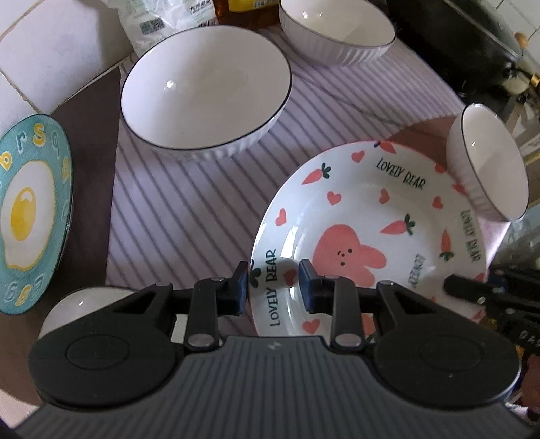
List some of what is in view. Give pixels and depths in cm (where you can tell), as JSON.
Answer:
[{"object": "striped cloth", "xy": [189, 216], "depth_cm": 16.6}, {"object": "egg plate", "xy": [30, 216]}]

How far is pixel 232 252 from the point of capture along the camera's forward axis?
6.40 inches

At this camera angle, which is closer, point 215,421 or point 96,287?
point 215,421

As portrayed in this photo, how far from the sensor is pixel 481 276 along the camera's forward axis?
0.475ft

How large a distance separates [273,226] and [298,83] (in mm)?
138

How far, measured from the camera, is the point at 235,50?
159 millimetres

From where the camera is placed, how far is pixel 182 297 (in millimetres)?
88

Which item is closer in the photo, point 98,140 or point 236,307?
point 236,307

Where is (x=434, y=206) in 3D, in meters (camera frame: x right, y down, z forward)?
(0.132, -0.004, 0.175)

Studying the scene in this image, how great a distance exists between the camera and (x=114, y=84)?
190 millimetres

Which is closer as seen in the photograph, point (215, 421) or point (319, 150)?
point (215, 421)

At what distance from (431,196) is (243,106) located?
16.7 cm

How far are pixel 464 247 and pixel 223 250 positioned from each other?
194mm

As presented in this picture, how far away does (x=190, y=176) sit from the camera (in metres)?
0.173

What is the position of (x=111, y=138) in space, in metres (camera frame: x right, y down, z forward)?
(-0.136, -0.061, 0.175)

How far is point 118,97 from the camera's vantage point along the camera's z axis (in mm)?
186

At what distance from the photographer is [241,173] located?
177 mm

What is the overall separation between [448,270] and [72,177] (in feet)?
1.012
